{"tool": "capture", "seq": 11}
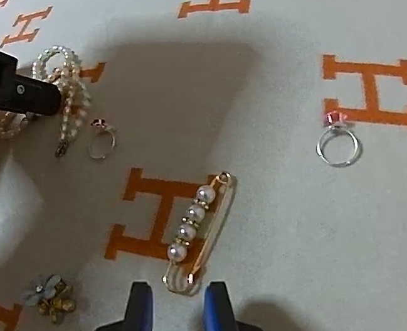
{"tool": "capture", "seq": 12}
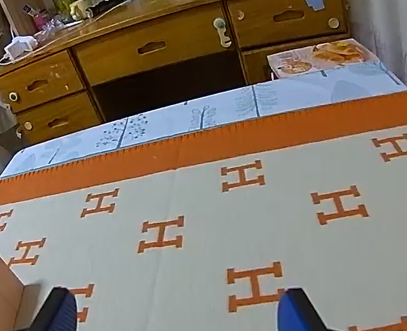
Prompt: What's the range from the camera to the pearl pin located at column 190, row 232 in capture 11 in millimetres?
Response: around 153 millimeters

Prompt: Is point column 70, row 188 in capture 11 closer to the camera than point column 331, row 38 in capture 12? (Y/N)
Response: Y

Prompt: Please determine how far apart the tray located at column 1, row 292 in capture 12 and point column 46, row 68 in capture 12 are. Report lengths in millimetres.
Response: around 1014 millimeters

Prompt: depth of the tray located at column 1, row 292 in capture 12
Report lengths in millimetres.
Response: around 319 millimeters

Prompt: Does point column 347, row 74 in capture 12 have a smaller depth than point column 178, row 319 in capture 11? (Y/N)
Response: N

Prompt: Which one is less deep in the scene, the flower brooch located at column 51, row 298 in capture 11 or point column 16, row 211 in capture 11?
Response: the flower brooch located at column 51, row 298 in capture 11

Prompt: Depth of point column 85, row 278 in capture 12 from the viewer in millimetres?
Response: around 351 millimeters

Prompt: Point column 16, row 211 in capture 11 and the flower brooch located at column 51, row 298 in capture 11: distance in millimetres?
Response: around 64 millimeters

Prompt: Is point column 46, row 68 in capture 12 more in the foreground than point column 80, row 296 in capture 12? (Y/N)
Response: N

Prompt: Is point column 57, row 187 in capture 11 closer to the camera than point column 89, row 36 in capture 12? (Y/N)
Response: Y

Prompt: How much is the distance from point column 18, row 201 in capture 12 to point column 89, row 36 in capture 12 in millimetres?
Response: around 759 millimeters

